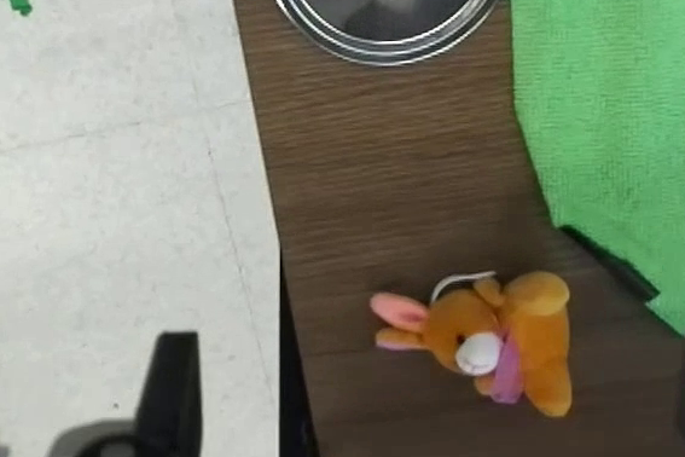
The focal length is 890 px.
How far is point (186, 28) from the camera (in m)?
1.086
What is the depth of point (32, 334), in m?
1.283
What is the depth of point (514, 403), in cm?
41.3
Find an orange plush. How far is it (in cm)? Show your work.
Position in the image: (491, 327)
Edge pixels: (377, 344), (568, 344)
Span in pixels = 568 - 377 = 191 px
Physical span ≈ 8.5 cm
Distance from the camera = focal length × physical span / span in pixels = 890 × 8.5 / 191 = 39.6 cm
